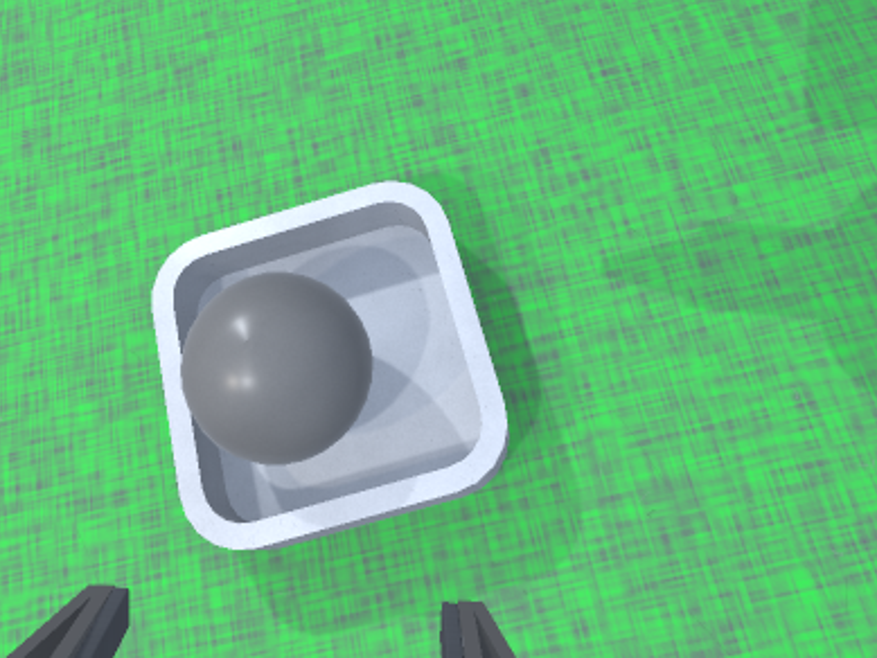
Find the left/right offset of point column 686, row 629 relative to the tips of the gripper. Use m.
Maybe 0.095m to the right.
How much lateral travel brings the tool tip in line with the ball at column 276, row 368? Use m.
For the ball at column 276, row 368: 0.019m to the left.
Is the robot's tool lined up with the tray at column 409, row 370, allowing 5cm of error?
yes
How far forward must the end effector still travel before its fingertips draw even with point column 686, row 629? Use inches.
Roughly 5.1in.
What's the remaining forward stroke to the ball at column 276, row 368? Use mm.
Close to 127mm.
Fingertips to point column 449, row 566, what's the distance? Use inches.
I'd put it at 6.7in.
